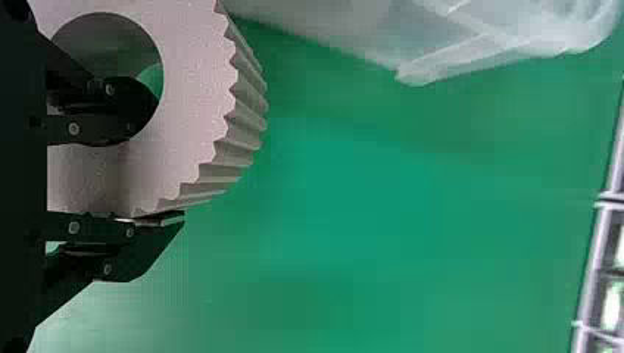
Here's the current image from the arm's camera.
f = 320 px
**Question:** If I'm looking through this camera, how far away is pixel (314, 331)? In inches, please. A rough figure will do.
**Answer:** 11 inches

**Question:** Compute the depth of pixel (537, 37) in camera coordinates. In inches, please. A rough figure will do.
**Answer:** 6 inches

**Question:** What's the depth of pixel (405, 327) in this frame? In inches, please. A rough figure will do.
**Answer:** 12 inches

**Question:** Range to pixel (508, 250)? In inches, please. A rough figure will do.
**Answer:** 14 inches

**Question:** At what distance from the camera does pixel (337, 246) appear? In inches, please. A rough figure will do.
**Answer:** 11 inches

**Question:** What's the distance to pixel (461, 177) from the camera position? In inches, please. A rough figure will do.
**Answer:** 13 inches

